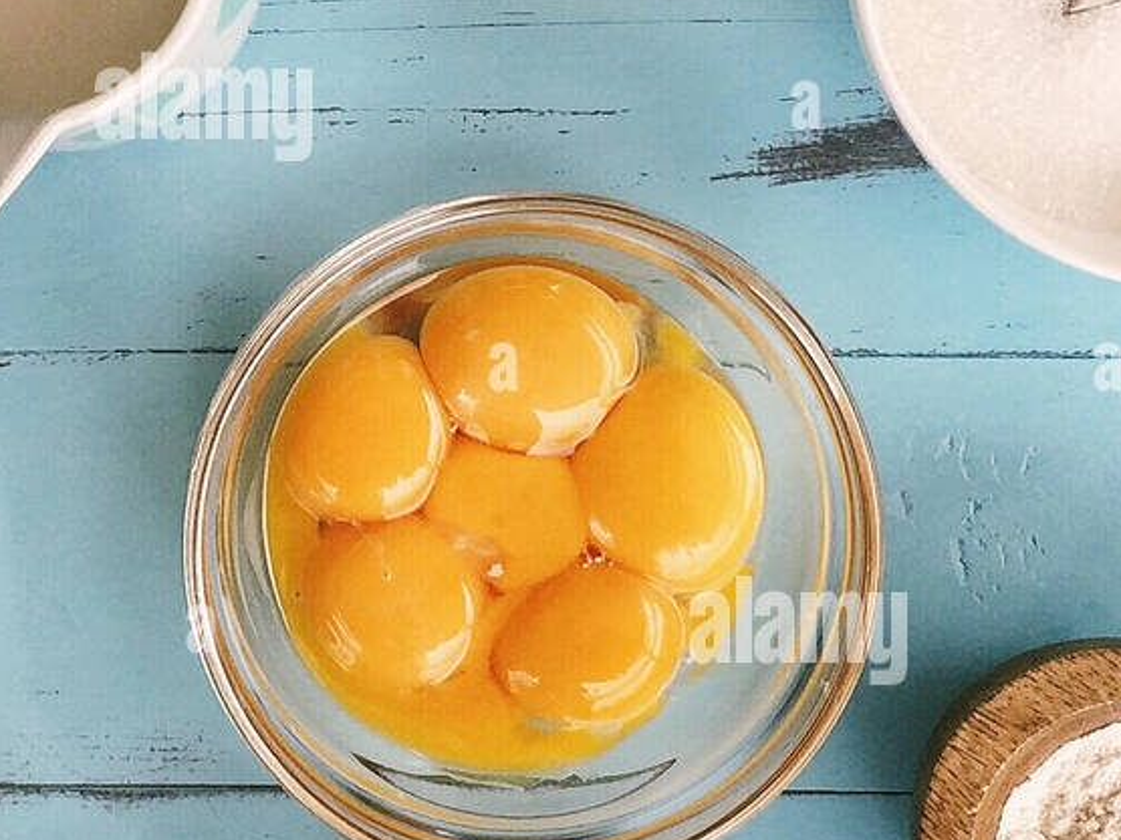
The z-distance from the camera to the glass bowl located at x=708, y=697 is 49.7 centimeters.
